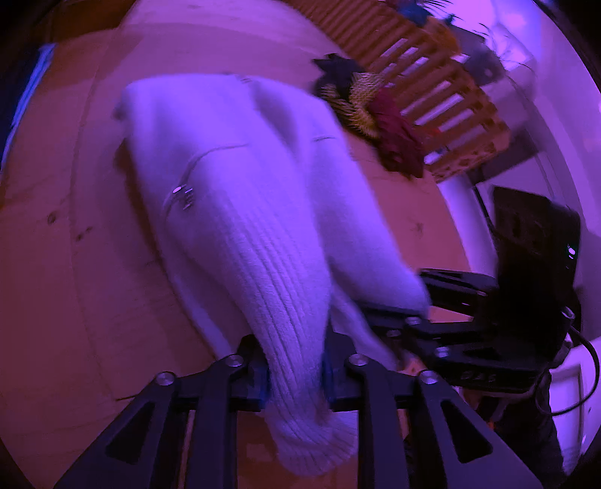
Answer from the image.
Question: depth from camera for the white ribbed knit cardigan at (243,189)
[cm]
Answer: The white ribbed knit cardigan at (243,189) lies at roughly 9.5 centimeters from the camera.

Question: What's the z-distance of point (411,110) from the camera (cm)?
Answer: Measured from the camera, point (411,110) is 49.9 centimeters away.

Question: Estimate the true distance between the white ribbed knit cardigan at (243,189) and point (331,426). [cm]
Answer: As the crow flies, the white ribbed knit cardigan at (243,189) to point (331,426) is 12.4 centimeters.

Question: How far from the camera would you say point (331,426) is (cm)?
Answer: The camera sees point (331,426) at a depth of 9.5 centimeters.

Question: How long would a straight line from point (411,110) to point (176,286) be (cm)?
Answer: The vector from point (411,110) to point (176,286) has a length of 69.0 centimeters.

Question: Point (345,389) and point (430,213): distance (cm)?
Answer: The direct distance between point (345,389) and point (430,213) works out to 45.1 centimeters.

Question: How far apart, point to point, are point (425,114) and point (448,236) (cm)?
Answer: Point (425,114) and point (448,236) are 34.3 centimeters apart.

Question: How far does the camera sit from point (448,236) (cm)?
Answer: The range from the camera to point (448,236) is 44.9 centimeters.

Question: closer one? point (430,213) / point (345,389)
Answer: Between point (430,213) and point (345,389), the one closer to the camera is point (345,389).

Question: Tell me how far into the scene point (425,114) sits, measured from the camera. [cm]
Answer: As far as I can tell, point (425,114) is 47.4 centimeters from the camera.

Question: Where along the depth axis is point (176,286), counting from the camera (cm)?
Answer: The depth at point (176,286) is 13.4 centimeters.

